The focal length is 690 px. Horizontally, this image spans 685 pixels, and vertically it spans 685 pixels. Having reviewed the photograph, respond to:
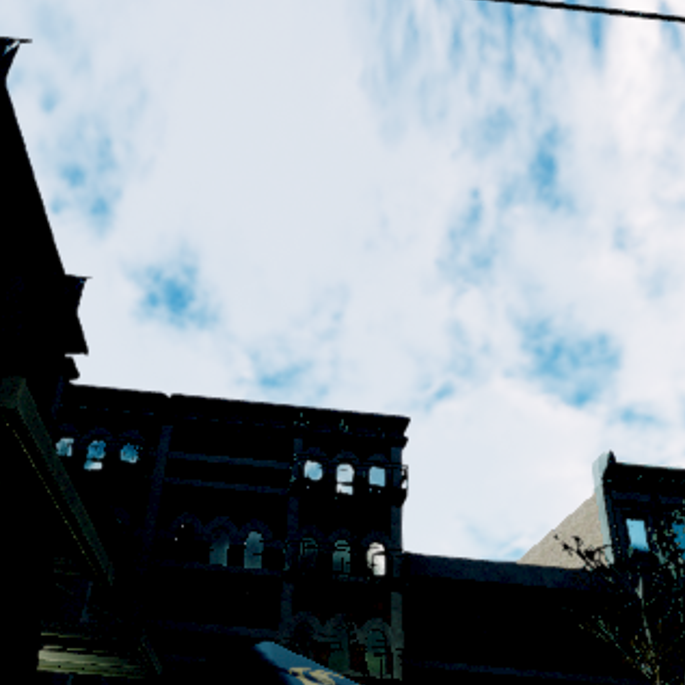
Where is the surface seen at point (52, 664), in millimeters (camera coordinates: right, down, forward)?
(-4311, 4811, 9389)

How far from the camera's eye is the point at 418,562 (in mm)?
21380

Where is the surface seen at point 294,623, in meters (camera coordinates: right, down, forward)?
(-1.29, 7.60, 17.59)

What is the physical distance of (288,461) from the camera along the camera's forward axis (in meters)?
20.4

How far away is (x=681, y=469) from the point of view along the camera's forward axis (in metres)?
25.5

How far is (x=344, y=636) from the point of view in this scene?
1775 cm

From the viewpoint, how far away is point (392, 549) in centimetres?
1783

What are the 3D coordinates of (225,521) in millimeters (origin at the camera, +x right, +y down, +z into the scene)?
(-3358, 5212, 18994)

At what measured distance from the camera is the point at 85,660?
8782 millimetres

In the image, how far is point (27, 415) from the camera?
3.33 metres

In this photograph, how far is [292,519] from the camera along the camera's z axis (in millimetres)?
19196

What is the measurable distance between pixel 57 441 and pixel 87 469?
6.56ft

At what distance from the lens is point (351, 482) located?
18.8 meters
